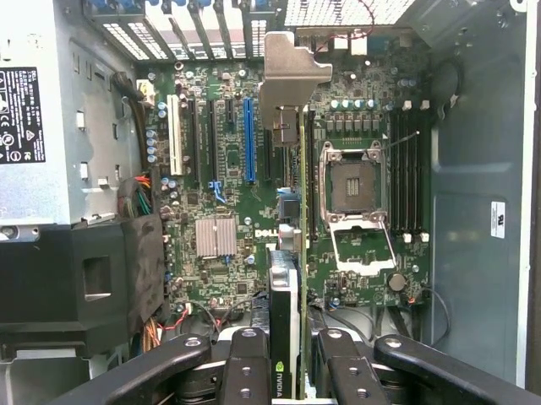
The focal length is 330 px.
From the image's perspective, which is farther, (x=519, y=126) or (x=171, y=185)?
(x=171, y=185)

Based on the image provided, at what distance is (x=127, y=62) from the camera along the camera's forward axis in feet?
1.12

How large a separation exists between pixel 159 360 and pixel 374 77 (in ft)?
1.22

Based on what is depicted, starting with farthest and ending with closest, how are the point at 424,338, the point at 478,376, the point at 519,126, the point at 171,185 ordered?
the point at 424,338 → the point at 171,185 → the point at 519,126 → the point at 478,376

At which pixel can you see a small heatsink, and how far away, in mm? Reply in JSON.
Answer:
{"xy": [216, 236], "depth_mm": 377}

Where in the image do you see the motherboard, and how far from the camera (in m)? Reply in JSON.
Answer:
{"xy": [211, 181], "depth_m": 0.365}

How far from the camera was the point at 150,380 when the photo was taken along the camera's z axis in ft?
0.27

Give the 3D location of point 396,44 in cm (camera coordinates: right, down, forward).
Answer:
(14.0, -18.0, 36.6)

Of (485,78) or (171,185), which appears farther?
(171,185)

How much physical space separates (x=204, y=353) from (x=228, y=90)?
12.83 inches

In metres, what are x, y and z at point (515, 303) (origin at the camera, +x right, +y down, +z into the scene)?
(0.190, 0.075, 0.255)

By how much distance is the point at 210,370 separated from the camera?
94mm

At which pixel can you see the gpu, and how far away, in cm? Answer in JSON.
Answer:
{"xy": [286, 312], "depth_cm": 12.7}

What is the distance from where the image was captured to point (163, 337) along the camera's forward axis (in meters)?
0.36

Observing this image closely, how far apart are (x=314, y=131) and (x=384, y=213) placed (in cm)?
12.5

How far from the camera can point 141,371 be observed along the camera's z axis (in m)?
0.08

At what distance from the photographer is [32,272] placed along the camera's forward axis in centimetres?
23.1

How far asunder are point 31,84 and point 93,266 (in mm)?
133

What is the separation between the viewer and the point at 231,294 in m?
0.39

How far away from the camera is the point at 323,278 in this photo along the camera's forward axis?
0.39 meters
